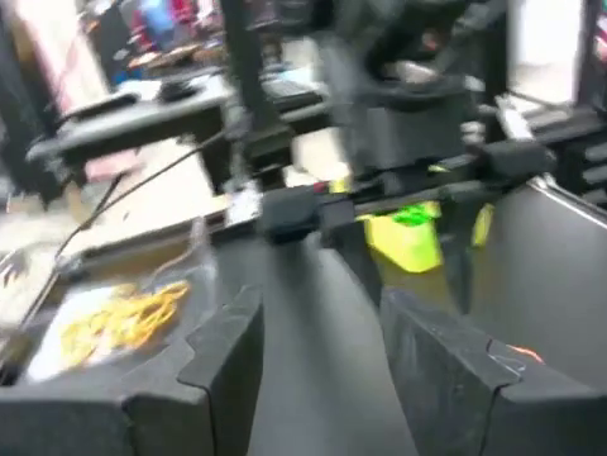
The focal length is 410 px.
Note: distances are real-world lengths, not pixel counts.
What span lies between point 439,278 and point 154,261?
0.41 metres

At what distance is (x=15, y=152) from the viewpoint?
11.018 feet

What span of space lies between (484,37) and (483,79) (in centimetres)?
5.8

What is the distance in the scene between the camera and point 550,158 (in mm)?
261

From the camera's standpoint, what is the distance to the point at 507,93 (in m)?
0.62

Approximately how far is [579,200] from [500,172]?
0.36 metres

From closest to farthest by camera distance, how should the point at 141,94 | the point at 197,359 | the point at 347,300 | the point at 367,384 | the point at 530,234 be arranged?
the point at 197,359 < the point at 367,384 < the point at 347,300 < the point at 530,234 < the point at 141,94

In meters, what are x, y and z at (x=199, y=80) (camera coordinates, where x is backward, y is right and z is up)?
(-1.133, -0.293, 0.411)

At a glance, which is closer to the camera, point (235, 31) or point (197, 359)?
point (197, 359)

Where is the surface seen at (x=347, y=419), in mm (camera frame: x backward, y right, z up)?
(-335, 35, -157)

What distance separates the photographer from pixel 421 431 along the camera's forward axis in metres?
0.08

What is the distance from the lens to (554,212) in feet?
1.72

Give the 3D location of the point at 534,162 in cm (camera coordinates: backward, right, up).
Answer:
(-25.9, 14.3, 4.0)

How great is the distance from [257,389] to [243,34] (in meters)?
0.51

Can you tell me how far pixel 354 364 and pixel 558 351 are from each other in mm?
172

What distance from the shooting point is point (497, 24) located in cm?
57.3

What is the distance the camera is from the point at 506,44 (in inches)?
23.16

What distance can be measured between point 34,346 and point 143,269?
17.0 centimetres

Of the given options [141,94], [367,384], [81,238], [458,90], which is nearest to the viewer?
[458,90]

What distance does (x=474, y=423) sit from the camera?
0.06m

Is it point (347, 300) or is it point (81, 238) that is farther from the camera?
point (81, 238)

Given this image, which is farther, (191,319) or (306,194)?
(191,319)

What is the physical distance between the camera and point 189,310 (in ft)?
1.63
